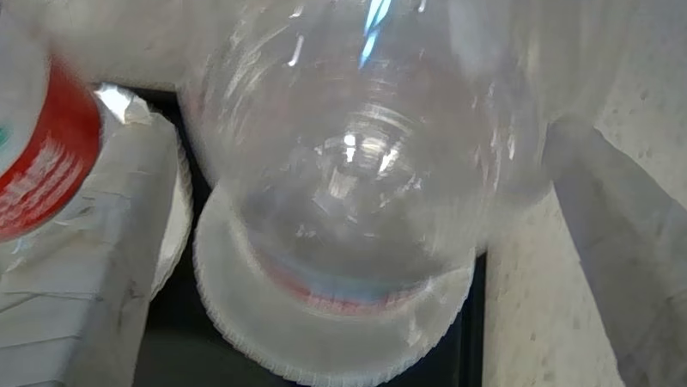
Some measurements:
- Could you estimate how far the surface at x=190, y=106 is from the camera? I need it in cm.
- The surface at x=190, y=106 sits about 23.3 centimeters away.
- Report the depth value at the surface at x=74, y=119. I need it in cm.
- Around 14.5 centimeters.
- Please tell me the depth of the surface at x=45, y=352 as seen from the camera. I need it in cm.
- The camera is 6.7 centimeters from the surface at x=45, y=352.
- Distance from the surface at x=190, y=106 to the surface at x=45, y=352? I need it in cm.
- About 17.9 centimeters.
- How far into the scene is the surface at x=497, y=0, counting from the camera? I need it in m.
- Its depth is about 0.241 meters.
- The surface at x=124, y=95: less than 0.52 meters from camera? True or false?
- true
